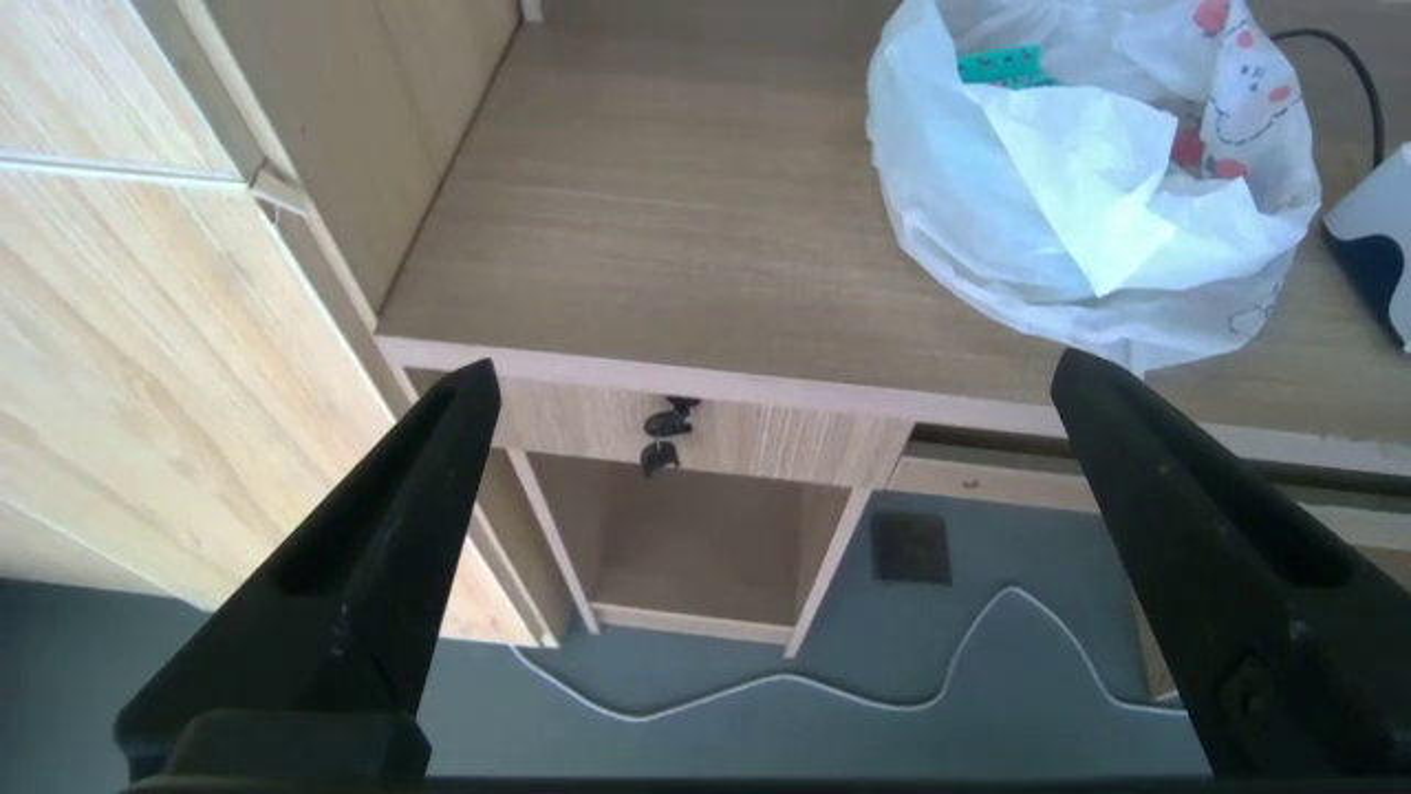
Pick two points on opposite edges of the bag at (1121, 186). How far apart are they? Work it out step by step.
True size ≈ 26.6 cm
Edges: (882, 186), (1319, 186)
Size in the image = 1319 - 882 = 437 px
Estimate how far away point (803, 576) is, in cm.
85.9
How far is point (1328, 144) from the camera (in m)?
0.528
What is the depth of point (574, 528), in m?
0.763
